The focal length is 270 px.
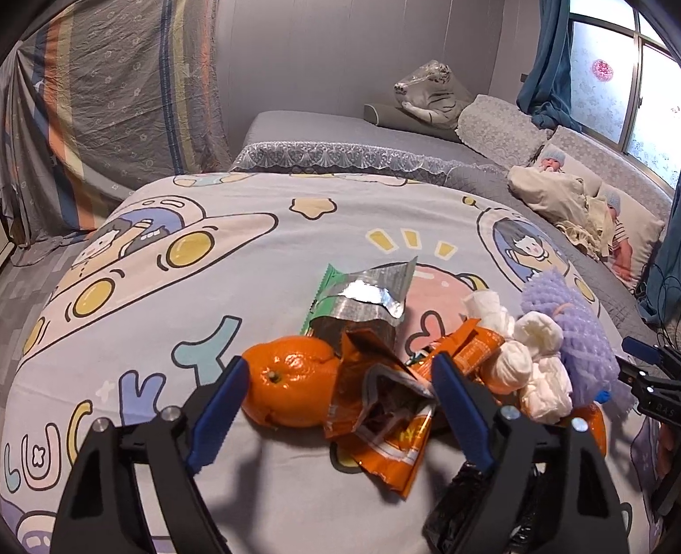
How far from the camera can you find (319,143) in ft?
3.320

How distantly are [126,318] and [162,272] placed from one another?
0.055 meters

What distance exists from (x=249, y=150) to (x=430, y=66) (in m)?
1.416

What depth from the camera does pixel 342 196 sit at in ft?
1.081

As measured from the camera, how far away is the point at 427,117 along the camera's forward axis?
1.620 metres

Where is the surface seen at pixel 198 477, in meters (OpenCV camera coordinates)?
(-0.074, 0.103, 0.098)

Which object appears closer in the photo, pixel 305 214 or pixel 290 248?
pixel 290 248

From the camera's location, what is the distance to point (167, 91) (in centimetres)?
93.6

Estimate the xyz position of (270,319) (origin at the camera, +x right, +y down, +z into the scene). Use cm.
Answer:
(-4.9, 2.9, 18.4)

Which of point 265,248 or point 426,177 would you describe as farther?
point 426,177

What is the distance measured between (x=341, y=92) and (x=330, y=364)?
6.782ft

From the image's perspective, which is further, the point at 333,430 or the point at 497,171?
the point at 497,171

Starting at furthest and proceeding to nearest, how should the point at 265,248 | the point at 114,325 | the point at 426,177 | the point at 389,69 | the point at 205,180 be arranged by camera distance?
the point at 389,69 > the point at 426,177 > the point at 205,180 > the point at 265,248 > the point at 114,325

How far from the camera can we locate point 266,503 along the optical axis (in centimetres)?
9.6

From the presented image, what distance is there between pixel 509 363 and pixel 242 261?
0.218 meters

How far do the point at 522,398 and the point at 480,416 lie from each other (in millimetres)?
109

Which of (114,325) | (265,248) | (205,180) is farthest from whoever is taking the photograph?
(205,180)

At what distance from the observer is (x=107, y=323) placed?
152 mm

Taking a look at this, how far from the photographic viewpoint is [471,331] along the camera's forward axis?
144 mm

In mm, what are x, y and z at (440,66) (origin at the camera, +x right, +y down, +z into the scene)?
(682, -1442, 1349)

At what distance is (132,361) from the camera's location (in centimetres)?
13.7

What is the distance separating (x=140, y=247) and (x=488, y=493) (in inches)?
12.18

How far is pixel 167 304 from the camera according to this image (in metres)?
0.178
